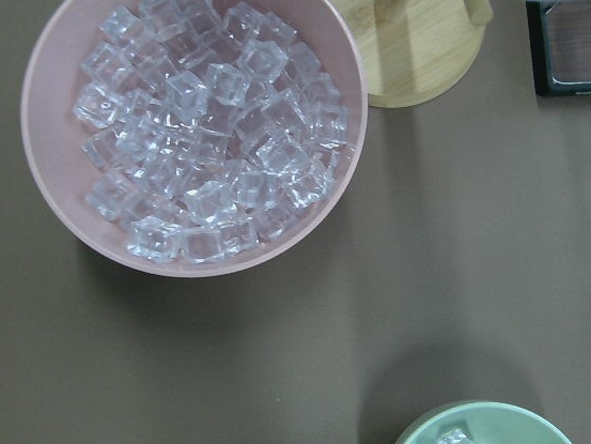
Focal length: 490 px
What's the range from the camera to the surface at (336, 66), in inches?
That's 12.4 inches.
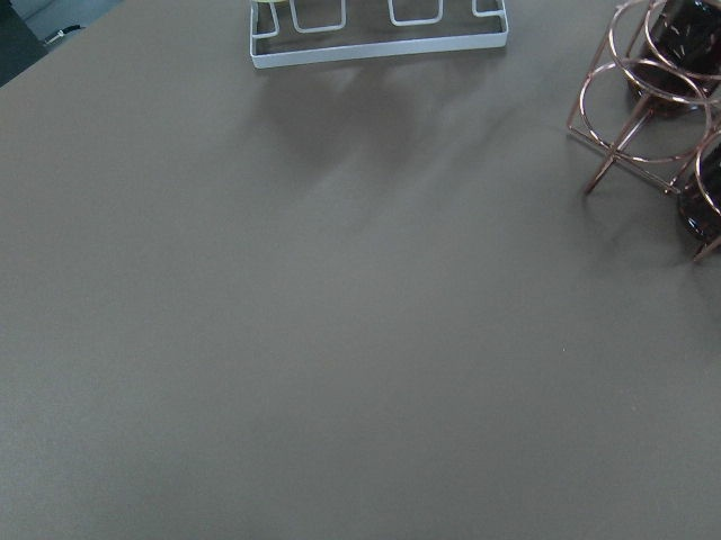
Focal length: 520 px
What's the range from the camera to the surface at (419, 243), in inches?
That's 15.5 inches.
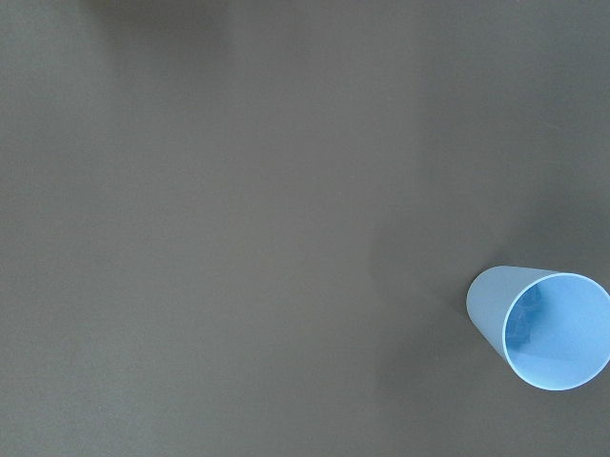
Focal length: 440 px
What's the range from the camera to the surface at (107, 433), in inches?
That's 13.8 inches.
